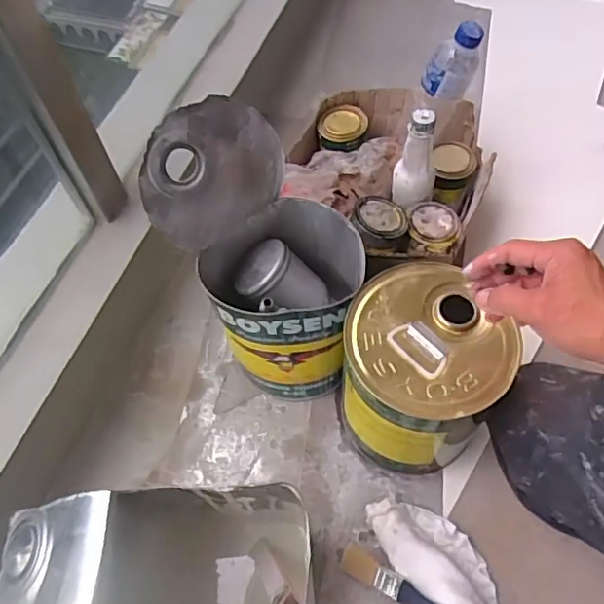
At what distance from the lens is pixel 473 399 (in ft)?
1.65

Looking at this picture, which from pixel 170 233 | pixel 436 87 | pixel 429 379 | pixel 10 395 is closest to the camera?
pixel 429 379

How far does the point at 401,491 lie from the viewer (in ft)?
2.16

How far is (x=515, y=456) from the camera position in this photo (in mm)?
577

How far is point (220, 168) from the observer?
22.35 inches

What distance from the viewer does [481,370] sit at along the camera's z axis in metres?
0.52

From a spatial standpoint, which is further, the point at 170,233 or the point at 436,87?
the point at 436,87

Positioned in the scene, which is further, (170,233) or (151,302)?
(151,302)

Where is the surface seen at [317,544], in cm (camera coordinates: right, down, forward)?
(1.6, 26.3, 62.2)

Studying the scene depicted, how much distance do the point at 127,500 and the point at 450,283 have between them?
35.1cm

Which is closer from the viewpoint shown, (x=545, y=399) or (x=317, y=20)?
(x=545, y=399)

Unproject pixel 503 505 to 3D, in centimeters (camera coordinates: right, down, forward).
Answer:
(22.2, 22.4, 63.0)

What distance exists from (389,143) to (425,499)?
1.502 feet

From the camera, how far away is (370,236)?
70.2 centimetres

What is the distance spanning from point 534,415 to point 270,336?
0.28m

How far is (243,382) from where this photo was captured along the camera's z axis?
74.0cm

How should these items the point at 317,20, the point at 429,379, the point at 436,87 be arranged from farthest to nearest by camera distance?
the point at 317,20, the point at 436,87, the point at 429,379

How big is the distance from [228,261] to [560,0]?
0.90 meters

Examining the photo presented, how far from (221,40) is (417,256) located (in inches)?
19.92

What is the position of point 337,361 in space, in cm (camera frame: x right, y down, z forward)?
(4.1, 7.0, 66.4)

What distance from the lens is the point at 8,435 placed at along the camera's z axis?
629 millimetres

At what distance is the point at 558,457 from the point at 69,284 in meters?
0.58

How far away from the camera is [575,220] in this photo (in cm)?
90.2
